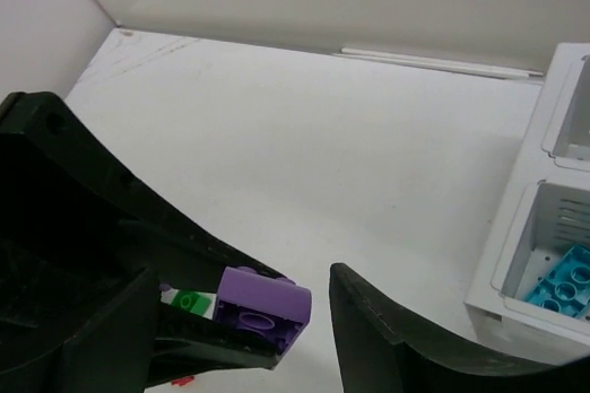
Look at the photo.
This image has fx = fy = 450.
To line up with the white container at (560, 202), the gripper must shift right.
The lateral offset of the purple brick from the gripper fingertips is 0.3in right.
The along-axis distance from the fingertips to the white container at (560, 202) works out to 3.9in.
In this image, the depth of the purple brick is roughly 5.8in.
